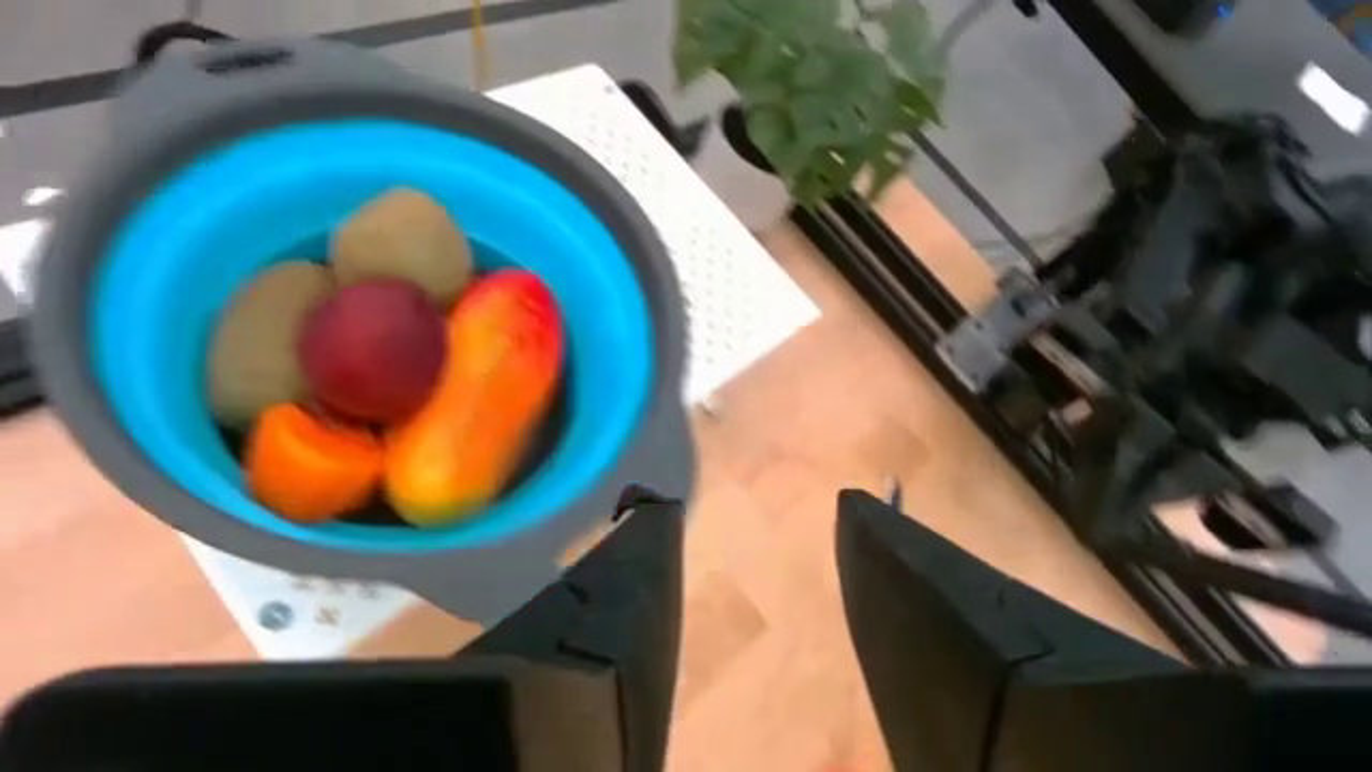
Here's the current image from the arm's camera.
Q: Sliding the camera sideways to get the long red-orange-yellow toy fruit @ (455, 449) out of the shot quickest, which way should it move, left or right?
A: right
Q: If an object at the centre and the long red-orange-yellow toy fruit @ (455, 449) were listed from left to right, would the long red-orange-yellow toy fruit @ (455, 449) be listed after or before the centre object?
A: before
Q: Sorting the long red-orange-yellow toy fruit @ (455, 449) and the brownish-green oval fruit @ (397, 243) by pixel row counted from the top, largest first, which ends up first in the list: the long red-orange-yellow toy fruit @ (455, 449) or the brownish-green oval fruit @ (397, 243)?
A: the long red-orange-yellow toy fruit
